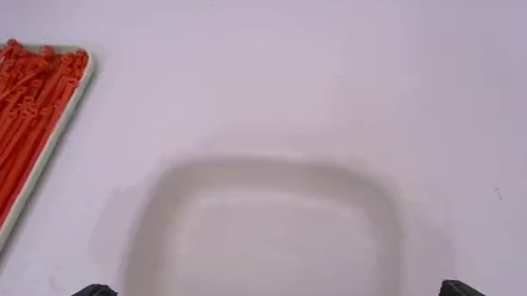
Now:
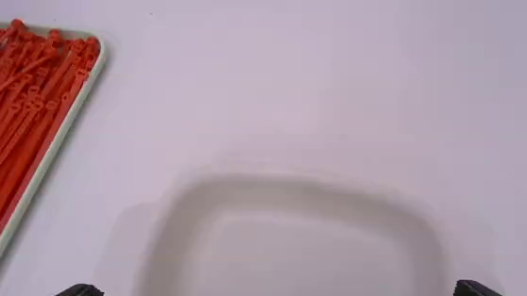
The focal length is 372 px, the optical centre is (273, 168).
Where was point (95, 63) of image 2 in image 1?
[84, 72]
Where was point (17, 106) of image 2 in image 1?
[14, 115]
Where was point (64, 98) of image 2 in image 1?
[57, 104]
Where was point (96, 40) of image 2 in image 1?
[84, 52]
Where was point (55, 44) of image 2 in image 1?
[47, 58]
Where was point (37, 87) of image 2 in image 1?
[31, 96]
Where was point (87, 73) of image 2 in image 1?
[77, 81]
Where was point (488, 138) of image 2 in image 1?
[445, 111]
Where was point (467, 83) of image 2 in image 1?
[425, 65]
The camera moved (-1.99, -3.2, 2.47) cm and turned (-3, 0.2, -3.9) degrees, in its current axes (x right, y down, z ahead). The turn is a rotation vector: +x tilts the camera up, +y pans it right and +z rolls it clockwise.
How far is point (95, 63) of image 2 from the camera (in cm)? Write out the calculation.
Match in image 1: (84, 72)
Lens distortion: small
With the camera's turn undone = (84, 72) rotated by (3, -0.2, 3.9) degrees = (87, 38)
Parallax in y = 38 - 63 = -25 px
Pixels from centre = 38 - 168 = -130 px
Depth = (focal length * move down - pixels from centre * move ahead) / parallax = (372 * (-3.2) - (-130) * 2.47) / (-25) = (-1190.4 - (-321.1)) / (-25) = -869.3 / (-25) = 34.8 cm
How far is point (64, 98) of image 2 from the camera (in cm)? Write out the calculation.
Match in image 1: (57, 104)
Lens distortion: small
With the camera's turn undone = (57, 104) rotated by (3, -0.2, 3.9) degrees = (58, 69)
Parallax in y = 69 - 98 = -29 px
Pixels from centre = 69 - 168 = -99 px
Depth = (focal length * move down - pixels from centre * move ahead) / parallax = (372 * (-3.2) - (-99) * 2.47) / (-29) = (-1190.4 - (-244.53)) / (-29) = -945.87 / (-29) = 32.6 cm
